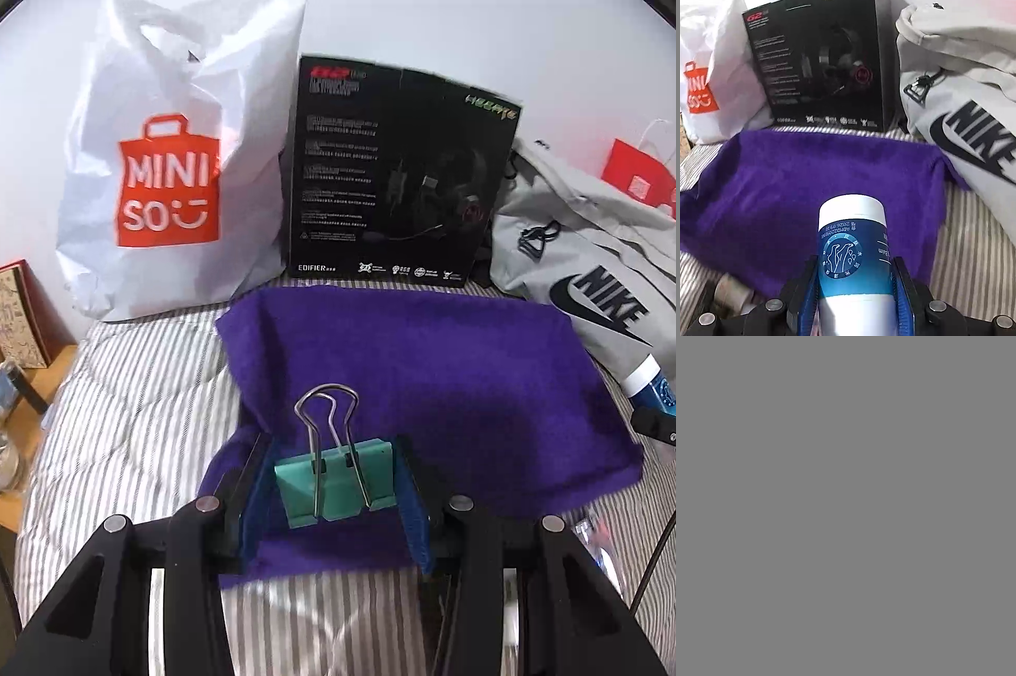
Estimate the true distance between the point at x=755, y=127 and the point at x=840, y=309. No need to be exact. about 40 centimetres
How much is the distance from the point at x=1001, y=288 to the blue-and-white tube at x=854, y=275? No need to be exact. about 18 centimetres
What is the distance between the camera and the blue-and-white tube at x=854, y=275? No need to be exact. about 8 centimetres
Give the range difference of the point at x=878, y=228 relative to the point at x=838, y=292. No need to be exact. about 2 centimetres
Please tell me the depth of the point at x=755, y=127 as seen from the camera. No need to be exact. about 41 centimetres
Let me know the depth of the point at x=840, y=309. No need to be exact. about 8 centimetres
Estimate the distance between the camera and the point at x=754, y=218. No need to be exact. about 26 centimetres
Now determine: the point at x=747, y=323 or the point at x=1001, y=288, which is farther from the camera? the point at x=1001, y=288
